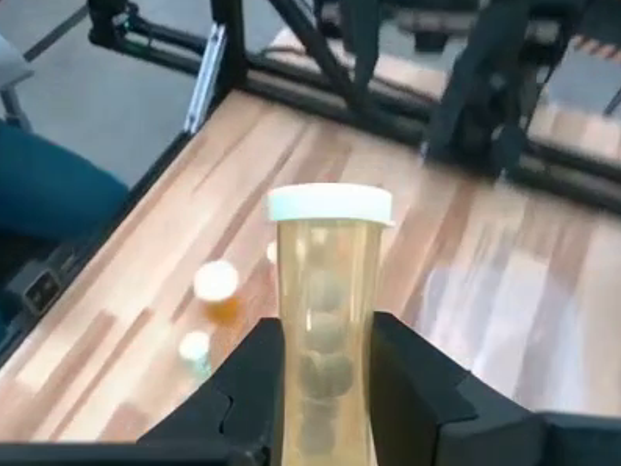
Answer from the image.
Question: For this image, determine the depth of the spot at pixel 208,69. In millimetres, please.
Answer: ~725 mm

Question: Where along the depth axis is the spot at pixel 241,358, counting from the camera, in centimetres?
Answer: ~8.5 cm

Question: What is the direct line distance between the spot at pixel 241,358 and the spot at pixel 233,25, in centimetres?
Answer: ~70.6 cm

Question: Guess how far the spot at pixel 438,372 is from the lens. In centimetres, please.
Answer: ~7.8 cm

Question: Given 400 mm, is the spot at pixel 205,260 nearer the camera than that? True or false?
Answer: false

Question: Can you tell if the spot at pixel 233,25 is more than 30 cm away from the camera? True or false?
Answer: true

